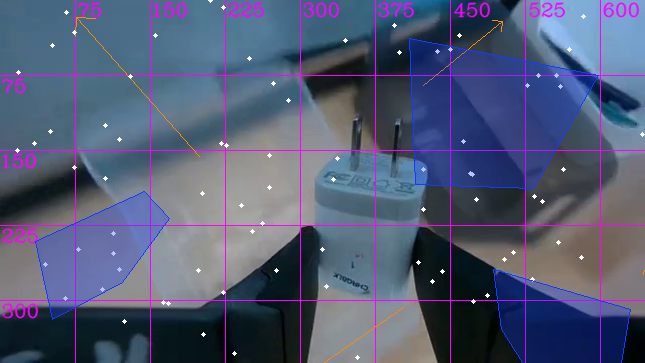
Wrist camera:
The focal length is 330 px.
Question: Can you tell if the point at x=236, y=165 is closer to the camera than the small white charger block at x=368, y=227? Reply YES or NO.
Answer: NO

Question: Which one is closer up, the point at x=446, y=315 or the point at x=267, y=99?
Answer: the point at x=446, y=315

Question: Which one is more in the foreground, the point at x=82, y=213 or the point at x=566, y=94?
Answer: the point at x=82, y=213

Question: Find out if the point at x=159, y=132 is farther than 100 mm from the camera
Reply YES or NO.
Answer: YES

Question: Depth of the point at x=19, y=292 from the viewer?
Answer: 220 mm

